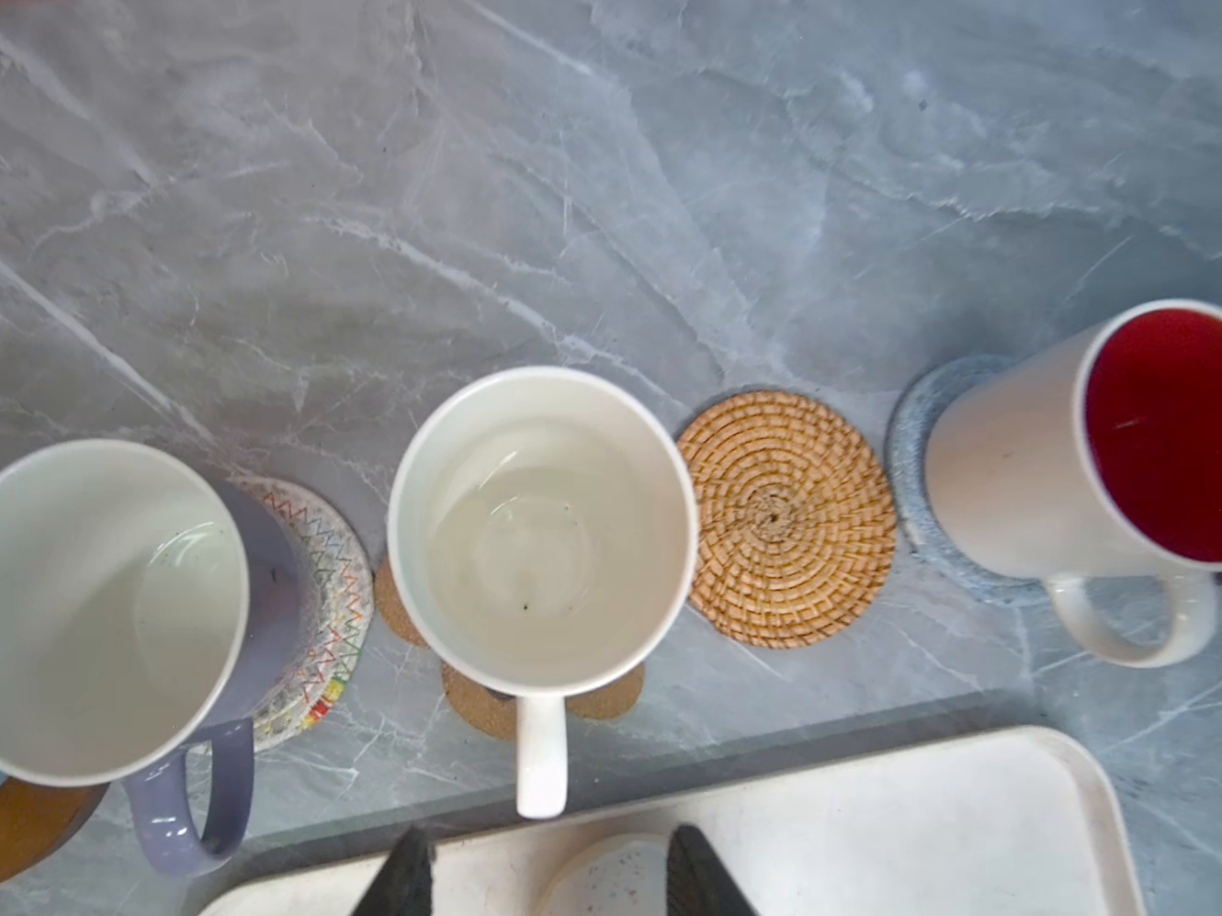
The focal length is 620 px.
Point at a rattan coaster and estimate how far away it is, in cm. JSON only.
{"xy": [797, 542], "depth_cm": 27.4}
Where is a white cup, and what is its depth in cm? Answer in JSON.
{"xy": [534, 504], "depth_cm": 27.3}
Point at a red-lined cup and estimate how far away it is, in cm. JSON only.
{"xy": [1135, 455], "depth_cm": 25.9}
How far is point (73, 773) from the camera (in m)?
0.164
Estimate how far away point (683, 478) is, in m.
0.167
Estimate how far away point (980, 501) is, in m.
0.245
